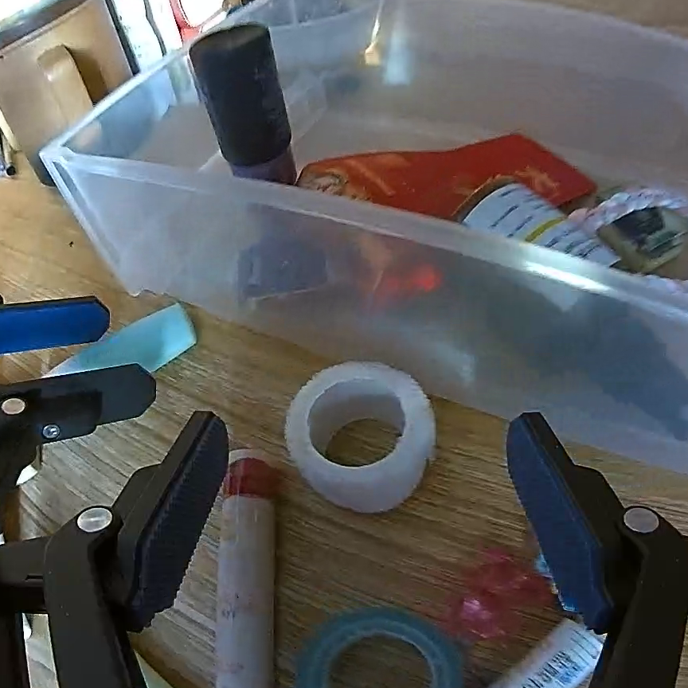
Q1. What gripper opening do I need for the tape roll near (x=344, y=393)?
Options: 1.9 centimetres | 3.9 centimetres | 0.9 centimetres | 0.4 centimetres
A1. 3.9 centimetres

